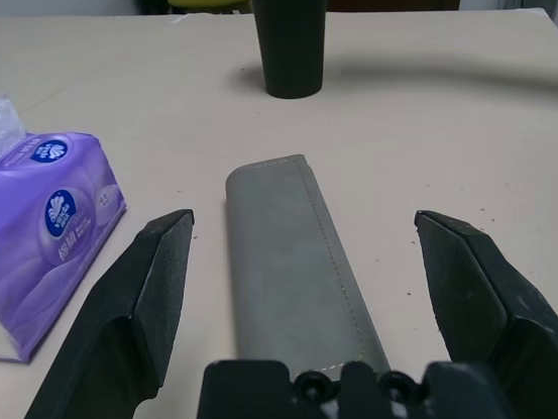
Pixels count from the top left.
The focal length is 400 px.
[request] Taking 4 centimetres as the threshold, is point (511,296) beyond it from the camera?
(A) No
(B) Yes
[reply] B
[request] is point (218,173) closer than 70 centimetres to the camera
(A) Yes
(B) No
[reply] A
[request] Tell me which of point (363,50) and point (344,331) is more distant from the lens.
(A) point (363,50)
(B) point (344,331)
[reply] A
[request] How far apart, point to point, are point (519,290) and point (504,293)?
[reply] 0.4 centimetres
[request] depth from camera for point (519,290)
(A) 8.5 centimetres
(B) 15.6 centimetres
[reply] A
